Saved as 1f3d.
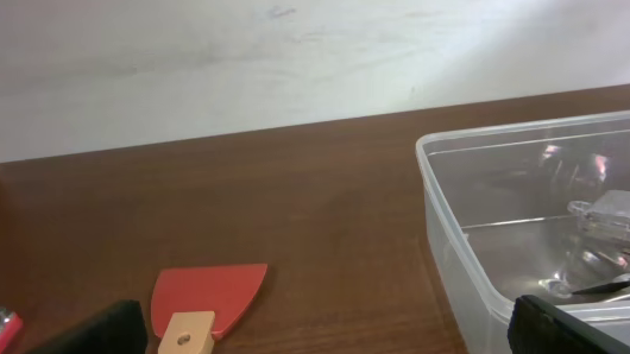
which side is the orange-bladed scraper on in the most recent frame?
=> Left.
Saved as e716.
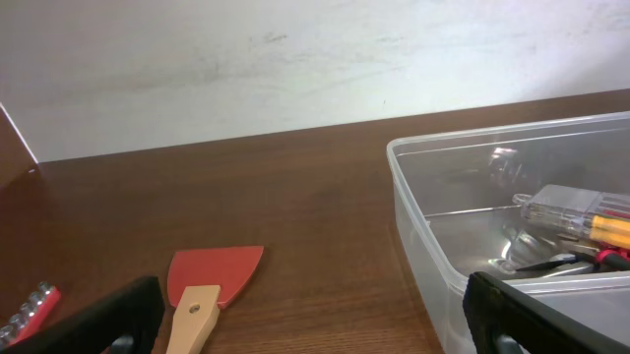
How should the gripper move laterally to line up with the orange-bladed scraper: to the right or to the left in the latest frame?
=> Left.
